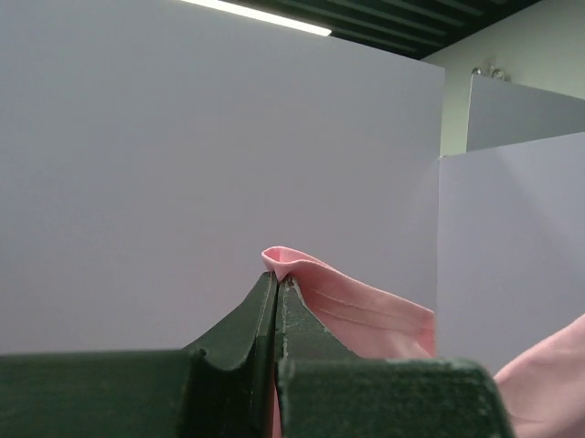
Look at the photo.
State how much farther from the camera the spot at pixel (511,173) is than the spot at pixel (37,149). I need it in inches. A rough figure will do.
about 8 inches

Can you see whether the spot at pixel (177,122) or the spot at pixel (500,99) is farther from the camera?
the spot at pixel (500,99)

The spot at pixel (455,107) and the spot at pixel (246,279): which of them is farther from the lens?
the spot at pixel (455,107)

Camera-to-spot at pixel (462,292) range in inches? A rough figure will do.
about 41 inches

Any idea how far the spot at pixel (455,107) is from the spot at pixel (500,99) in inches? A rough figure will do.
about 57 inches

